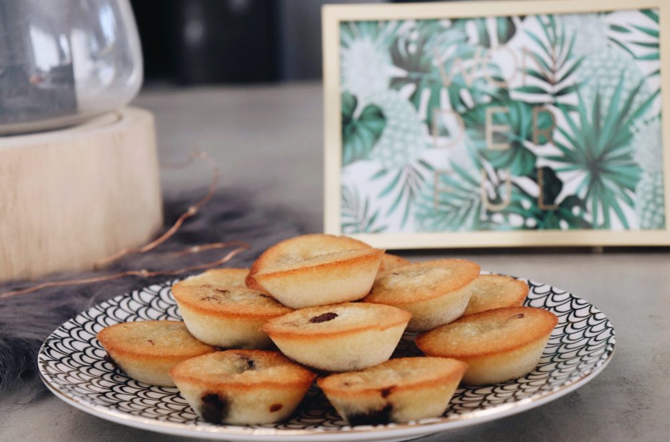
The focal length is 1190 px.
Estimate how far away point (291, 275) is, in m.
0.543
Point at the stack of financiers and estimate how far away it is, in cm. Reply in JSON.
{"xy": [332, 335], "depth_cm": 51.0}
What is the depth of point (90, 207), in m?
0.767
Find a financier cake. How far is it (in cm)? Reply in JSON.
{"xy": [394, 390], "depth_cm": 49.4}
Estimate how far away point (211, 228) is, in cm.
86.8
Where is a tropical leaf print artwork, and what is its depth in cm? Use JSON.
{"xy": [503, 124], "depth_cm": 77.7}
